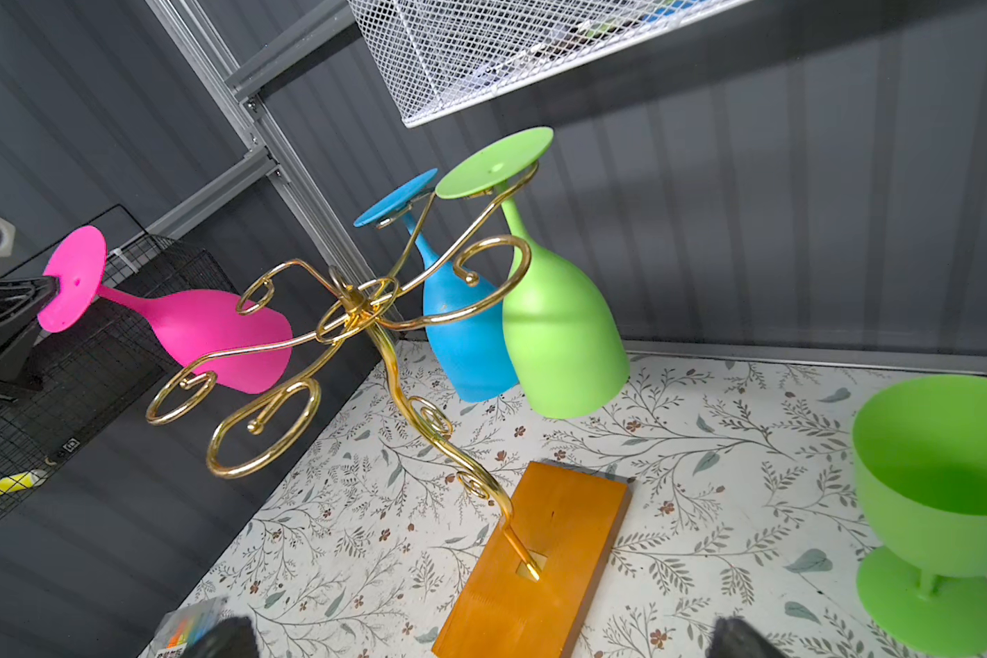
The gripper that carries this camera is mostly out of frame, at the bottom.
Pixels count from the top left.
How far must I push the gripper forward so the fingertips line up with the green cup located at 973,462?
Approx. 15.3 cm
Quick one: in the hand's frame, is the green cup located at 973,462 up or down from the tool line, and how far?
Down by 7.2 cm
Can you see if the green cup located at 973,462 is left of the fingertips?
No
